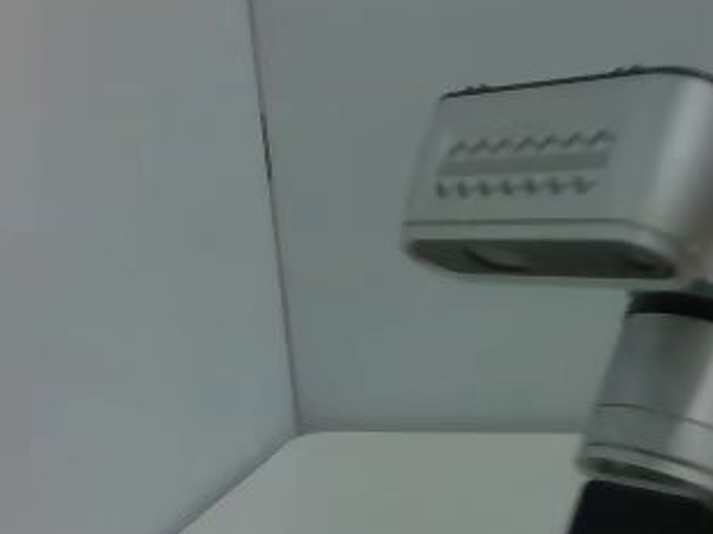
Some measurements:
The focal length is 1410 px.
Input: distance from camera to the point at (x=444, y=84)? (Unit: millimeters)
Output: 927
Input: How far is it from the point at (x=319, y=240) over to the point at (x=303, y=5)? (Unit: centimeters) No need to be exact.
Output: 16
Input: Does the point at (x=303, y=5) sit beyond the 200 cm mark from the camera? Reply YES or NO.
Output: NO
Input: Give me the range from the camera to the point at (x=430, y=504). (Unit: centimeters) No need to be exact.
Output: 84
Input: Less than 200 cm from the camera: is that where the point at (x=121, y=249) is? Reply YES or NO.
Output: YES
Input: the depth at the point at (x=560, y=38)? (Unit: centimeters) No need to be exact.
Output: 90
